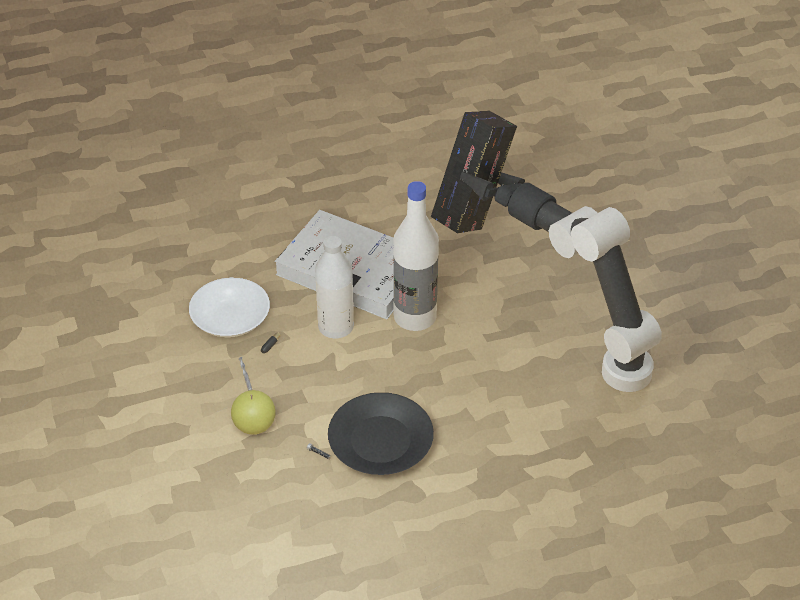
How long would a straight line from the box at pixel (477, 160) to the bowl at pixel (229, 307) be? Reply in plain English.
About 0.51m apart.
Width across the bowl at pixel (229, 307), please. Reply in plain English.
I'd say 0.14m.
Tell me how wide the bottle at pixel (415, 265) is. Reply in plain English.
0.07m wide.
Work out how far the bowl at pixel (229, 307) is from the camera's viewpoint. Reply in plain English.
I'd estimate 2.64m.
